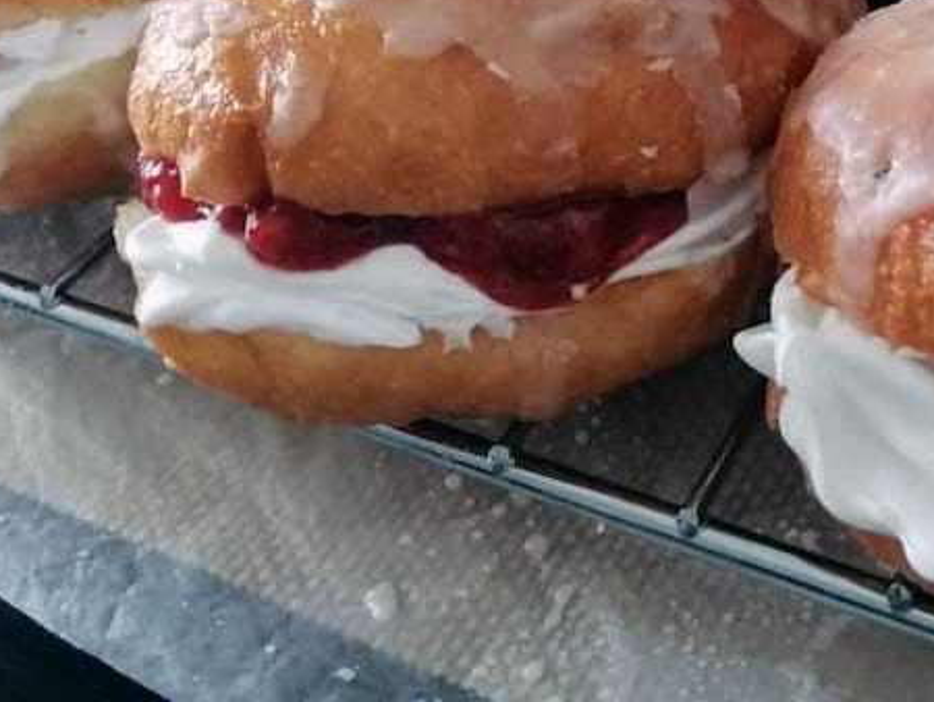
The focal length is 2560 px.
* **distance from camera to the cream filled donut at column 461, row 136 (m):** 0.319
